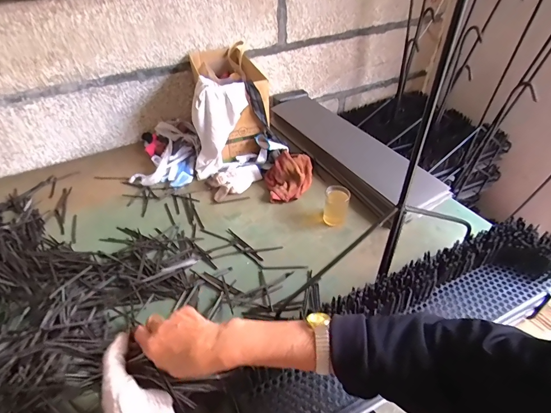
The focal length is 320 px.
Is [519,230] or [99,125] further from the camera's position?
[99,125]

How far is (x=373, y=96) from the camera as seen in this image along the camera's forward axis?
5.026ft

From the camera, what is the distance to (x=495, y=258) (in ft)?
1.88

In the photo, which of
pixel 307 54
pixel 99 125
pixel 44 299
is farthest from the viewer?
pixel 307 54

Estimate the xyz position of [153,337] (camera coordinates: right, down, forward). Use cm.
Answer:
(-14.6, 15.6, 38.4)

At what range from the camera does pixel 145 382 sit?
15.57 inches

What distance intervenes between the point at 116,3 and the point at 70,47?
0.17 metres

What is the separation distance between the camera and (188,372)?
0.37 metres

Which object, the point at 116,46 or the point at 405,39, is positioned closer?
the point at 116,46

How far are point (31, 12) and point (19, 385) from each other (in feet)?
2.78

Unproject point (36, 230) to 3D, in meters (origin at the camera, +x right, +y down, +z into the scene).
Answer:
(-0.582, 0.059, 0.777)

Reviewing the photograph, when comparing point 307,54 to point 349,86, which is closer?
point 307,54

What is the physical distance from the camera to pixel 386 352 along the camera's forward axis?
0.33 metres

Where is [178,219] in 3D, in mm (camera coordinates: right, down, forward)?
(-247, 34, 815)

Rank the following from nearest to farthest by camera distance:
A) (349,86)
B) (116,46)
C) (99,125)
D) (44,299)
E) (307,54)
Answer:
(44,299), (116,46), (99,125), (307,54), (349,86)

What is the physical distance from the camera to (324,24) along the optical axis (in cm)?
124.7

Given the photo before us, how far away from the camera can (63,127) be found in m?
0.98

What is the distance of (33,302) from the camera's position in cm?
62.4

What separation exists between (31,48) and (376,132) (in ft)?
4.41

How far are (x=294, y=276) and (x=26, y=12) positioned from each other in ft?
3.01

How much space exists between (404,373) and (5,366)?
1.913 feet

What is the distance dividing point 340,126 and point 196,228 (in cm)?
52.0

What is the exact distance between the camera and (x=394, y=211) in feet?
1.53
